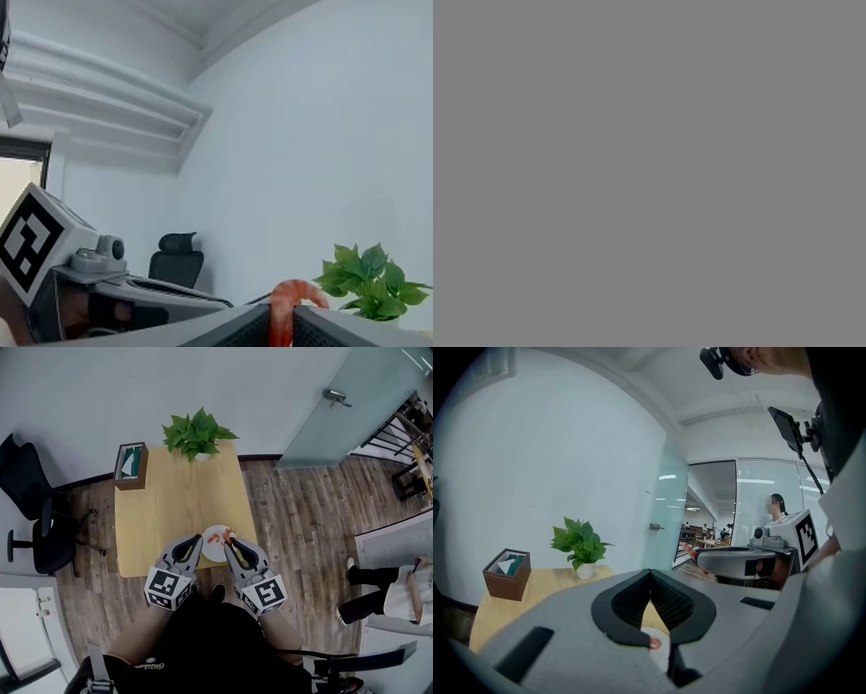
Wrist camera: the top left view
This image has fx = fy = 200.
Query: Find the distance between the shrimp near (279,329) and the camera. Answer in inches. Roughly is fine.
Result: Depth: 3 in.
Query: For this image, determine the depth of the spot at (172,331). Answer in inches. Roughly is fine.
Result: It's roughly 3 in from the lens.
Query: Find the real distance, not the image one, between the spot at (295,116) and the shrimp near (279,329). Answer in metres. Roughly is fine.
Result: roughly 1.13 m
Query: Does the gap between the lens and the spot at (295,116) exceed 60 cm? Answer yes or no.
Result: Yes
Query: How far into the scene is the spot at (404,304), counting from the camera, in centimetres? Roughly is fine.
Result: The camera is 25 cm from the spot at (404,304).
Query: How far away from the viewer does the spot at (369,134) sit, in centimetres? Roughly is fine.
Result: Roughly 73 cm from the viewpoint.
